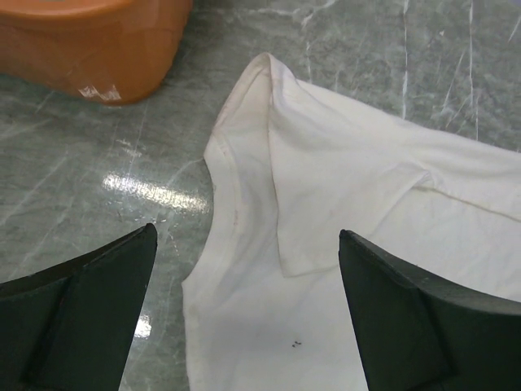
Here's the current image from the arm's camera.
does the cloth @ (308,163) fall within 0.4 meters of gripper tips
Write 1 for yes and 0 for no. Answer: 1
